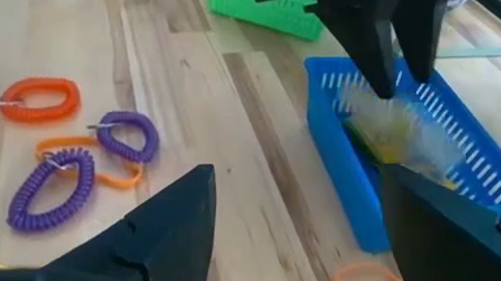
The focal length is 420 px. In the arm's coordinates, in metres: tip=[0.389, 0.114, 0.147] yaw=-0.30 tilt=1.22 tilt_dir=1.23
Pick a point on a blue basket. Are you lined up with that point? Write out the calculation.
Blue basket: at (489, 182)
Going straight down, the gripper lands: below the picture
Offset right in the picture ~ 0.157 m
Offset up in the picture ~ 0.115 m
Picture right, in the arm's axes = (cos(yaw), sin(yaw)) = (cos(-0.30), sin(-0.30)) = (0.955, -0.296)
Picture up, in the arm's axes = (-sin(yaw), cos(yaw)) = (0.296, 0.955)
Move = offset right * picture right + offset up * picture up = 0.157 * (0.955, -0.296) + 0.115 * (0.296, 0.955) = (0.184, 0.063) m
Goal = tip + move = (0.389, 0.114) + (0.184, 0.063) = (0.573, 0.177) m
Length of the move = sqrt(0.184**2 + 0.063**2) = 0.194 m
Lined up (within 0.02 m)? 0.194 >= 0.02, so no
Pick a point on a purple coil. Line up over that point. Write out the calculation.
Purple coil: at (27, 223)
Going straight down, the gripper lands: below the picture
Offset right in the picture ~ -0.138 m
Offset up in the picture ~ 0.070 m
Picture right, in the arm's axes = (cos(yaw), sin(yaw)) = (cos(-0.30), sin(-0.30)) = (0.955, -0.296)
Picture up, in the arm's axes = (-sin(yaw), cos(yaw)) = (0.296, 0.955)
Move = offset right * picture right + offset up * picture up = -0.138 * (0.955, -0.296) + 0.070 * (0.296, 0.955) = (-0.111, 0.108) m
Goal = tip + move = (0.389, 0.114) + (-0.111, 0.108) = (0.278, 0.222) m
Length of the move = sqrt((-0.111)**2 + 0.108**2) = 0.155 m
Lined up already (within 0.02 m)? 0.155 >= 0.02, so no
